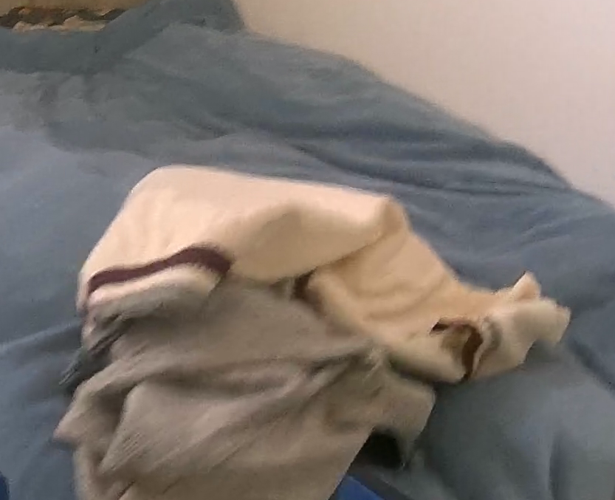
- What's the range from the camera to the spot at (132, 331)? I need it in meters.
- About 0.306 m
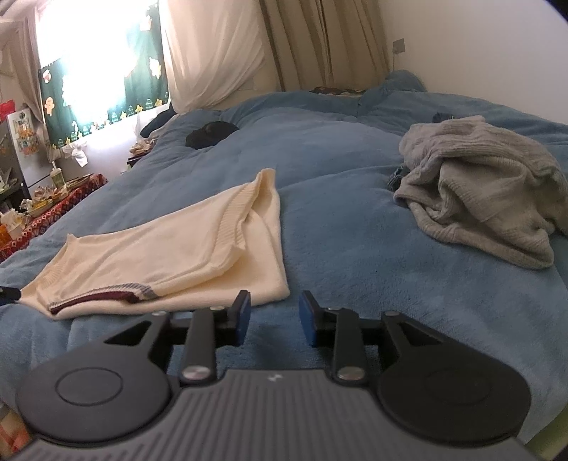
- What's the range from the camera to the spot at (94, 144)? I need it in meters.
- About 2.125 m
